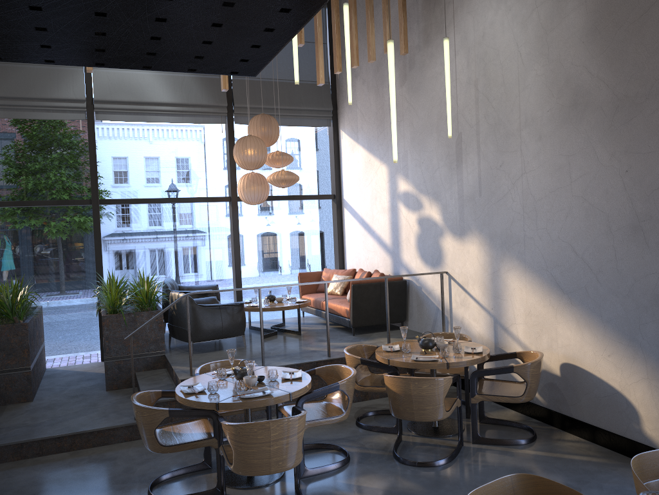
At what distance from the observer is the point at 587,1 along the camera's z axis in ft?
15.8

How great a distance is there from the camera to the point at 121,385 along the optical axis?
6823mm

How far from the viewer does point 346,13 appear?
227 inches

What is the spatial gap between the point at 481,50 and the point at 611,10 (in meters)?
1.69

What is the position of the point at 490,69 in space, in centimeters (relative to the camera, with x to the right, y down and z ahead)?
(170, -188, 602)

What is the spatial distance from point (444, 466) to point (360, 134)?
565 centimetres

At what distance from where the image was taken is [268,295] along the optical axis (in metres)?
8.18

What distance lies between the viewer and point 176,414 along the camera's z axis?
417cm

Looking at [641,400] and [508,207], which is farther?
[508,207]

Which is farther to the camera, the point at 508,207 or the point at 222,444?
the point at 508,207

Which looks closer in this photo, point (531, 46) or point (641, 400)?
point (641, 400)

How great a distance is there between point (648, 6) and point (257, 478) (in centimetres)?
472

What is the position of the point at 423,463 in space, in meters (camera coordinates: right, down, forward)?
(0.77, 1.75, 4.65)

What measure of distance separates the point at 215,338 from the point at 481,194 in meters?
3.55

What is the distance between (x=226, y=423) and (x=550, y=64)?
13.8 ft

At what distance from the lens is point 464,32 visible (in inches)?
252

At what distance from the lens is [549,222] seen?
536 centimetres

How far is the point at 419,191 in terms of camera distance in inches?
295

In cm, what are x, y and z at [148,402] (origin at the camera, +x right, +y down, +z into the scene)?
(-145, 125, 460)

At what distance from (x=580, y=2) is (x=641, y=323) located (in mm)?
2736

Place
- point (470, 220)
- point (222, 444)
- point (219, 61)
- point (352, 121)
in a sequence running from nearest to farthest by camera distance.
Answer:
point (219, 61)
point (222, 444)
point (470, 220)
point (352, 121)

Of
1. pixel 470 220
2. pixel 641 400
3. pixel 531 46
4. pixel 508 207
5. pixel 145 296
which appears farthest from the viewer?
pixel 145 296

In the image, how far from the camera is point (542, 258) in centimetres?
548
